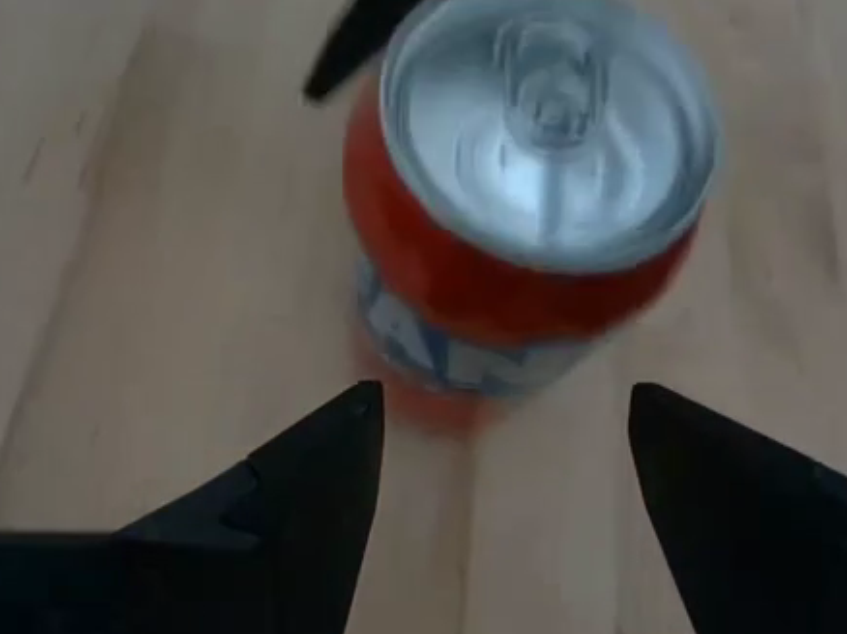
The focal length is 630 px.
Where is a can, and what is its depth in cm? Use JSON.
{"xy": [530, 145], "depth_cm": 10.8}
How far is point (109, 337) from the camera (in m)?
0.197
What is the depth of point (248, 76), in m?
0.238
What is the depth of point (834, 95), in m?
0.281
